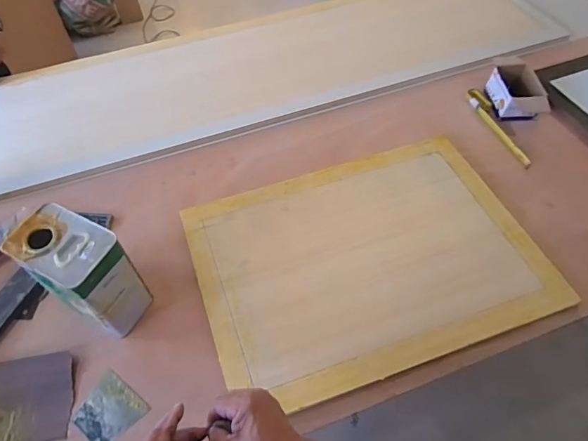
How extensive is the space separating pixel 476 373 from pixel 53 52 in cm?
258.4

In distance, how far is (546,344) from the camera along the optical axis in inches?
65.13

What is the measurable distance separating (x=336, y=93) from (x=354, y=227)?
2.434 ft

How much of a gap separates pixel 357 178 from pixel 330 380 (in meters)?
0.45

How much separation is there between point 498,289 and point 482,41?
93.9cm

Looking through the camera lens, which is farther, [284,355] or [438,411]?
[438,411]

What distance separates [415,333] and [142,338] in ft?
1.69

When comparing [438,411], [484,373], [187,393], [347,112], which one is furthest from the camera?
[484,373]

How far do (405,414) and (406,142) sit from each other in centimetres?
88.4

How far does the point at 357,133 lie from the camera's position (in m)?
1.07

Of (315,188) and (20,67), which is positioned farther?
(20,67)

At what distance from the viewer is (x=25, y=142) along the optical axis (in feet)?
3.41

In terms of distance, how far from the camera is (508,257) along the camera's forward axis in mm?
849

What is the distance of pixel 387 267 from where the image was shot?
84.7cm

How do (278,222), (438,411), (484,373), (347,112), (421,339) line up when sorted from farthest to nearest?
(484,373), (438,411), (347,112), (278,222), (421,339)

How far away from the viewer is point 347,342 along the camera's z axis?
74.5 centimetres

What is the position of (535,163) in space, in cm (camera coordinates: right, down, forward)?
(57.3, -13.5, 100.4)

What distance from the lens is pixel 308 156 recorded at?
3.196 ft

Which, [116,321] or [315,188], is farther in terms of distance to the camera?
[315,188]

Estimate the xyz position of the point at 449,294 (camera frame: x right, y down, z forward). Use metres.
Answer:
(0.302, 0.145, 0.813)

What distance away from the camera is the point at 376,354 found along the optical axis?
2.432 feet

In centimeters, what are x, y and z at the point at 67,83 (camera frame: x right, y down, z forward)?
(-64.9, -39.2, 110.8)

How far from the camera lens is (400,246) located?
2.857 feet
